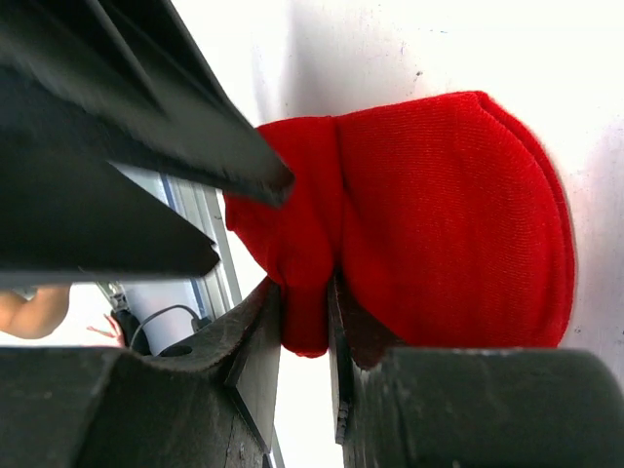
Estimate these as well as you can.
Operator: From the camera's point of view, is point <533, 215> or point <300, 268> farther away?
Robot: point <300, 268>
Operator: I'd like the distance from the camera to the red sock at <438, 215>. (in inches) Leave out the unit.
Robot: 4.2
Operator: I want to know how far point <300, 268> is from the red sock at <438, 215>. (in inches) Leave out the unit.
Robot: 1.9
